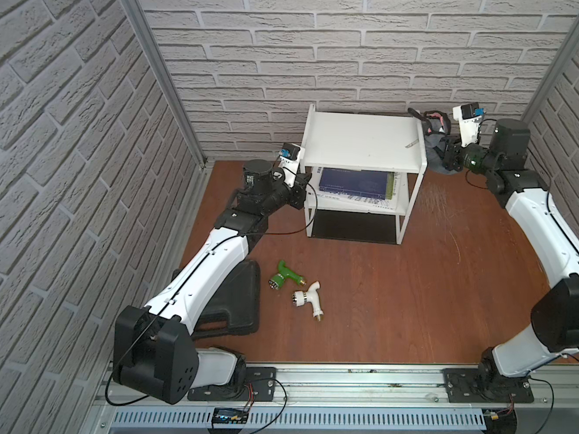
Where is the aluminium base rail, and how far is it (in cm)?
(344, 388), 76.1 cm
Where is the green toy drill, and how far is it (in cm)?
(284, 272), 92.3 cm
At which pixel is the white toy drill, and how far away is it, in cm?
(300, 298), 85.9 cm
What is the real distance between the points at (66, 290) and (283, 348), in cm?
49.0
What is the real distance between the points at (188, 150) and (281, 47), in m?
0.539
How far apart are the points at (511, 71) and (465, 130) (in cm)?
45.0
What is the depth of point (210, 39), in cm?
90.5
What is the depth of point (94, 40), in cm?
70.9
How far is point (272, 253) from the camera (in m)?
0.980
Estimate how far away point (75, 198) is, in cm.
65.8
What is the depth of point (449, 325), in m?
0.849
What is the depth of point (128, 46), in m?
0.833
